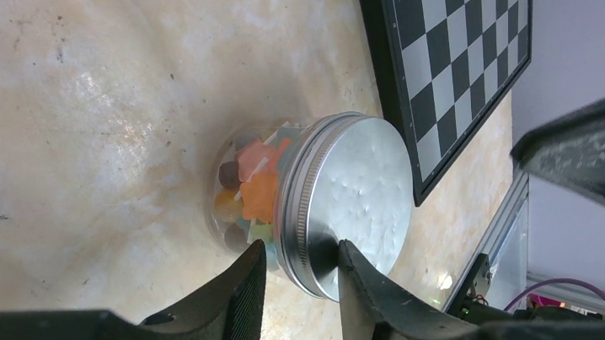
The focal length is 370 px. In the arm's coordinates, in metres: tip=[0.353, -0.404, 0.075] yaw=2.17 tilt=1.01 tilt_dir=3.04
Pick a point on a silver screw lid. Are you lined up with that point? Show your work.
Silver screw lid: pixel (359, 198)
Going straight down, the gripper lands at: (301, 249)
Error right in the image ≈ 0.022 m
Error up in the image ≈ 0.020 m
Image right, in the arm's axes = (cos(yaw), sin(yaw)) = (cos(2.17), sin(2.17)) = (-0.564, 0.826)
Image up, in the arm's axes = (-sin(yaw), cos(yaw)) = (-0.826, -0.564)
Move = error right × image right + error up × image up = 0.022 × (-0.564, 0.826) + 0.020 × (-0.826, -0.564) = (-0.029, 0.007) m
Goal = tip + move = (0.353, -0.404) + (-0.029, 0.007) = (0.324, -0.397) m
Distance to move = √((-0.029)² + 0.007²) = 0.030 m
Lined up (within 0.02 m)? 0.030 ≥ 0.02, so no
